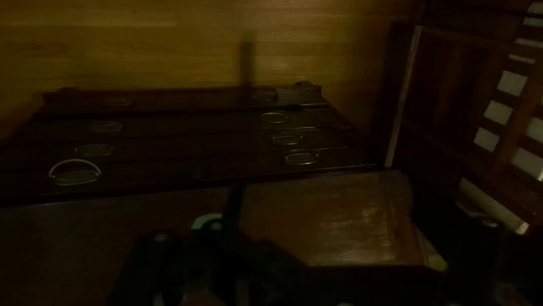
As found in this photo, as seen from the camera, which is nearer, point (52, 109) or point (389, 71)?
point (52, 109)

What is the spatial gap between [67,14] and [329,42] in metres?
1.042

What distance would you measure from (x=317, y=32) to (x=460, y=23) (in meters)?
0.547

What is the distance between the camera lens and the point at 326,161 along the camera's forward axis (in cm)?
79.9

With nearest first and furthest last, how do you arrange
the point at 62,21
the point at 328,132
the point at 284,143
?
1. the point at 284,143
2. the point at 328,132
3. the point at 62,21

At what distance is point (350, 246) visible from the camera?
0.601 m

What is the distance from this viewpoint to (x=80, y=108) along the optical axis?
3.410 ft

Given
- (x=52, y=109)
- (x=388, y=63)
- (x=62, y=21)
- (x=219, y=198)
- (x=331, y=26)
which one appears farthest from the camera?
(x=388, y=63)

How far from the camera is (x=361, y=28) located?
140.8cm

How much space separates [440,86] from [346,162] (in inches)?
29.33

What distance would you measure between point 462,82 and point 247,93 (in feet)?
2.596

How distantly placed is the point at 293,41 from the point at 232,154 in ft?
2.547

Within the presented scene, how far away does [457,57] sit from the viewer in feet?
3.567

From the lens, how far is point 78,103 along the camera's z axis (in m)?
1.082

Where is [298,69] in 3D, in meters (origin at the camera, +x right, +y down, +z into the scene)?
(0.114, -0.392, 1.434)

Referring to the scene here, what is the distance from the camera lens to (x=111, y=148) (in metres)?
0.813

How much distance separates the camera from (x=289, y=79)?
144.7cm

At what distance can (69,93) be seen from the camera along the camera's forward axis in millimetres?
1183

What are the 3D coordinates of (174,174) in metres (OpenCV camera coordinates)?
(-0.226, 0.045, 0.715)

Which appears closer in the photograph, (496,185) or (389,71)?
(496,185)

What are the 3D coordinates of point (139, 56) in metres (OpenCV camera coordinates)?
(-0.542, -0.396, 1.261)

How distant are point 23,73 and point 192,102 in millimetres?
685

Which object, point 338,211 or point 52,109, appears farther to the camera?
point 52,109
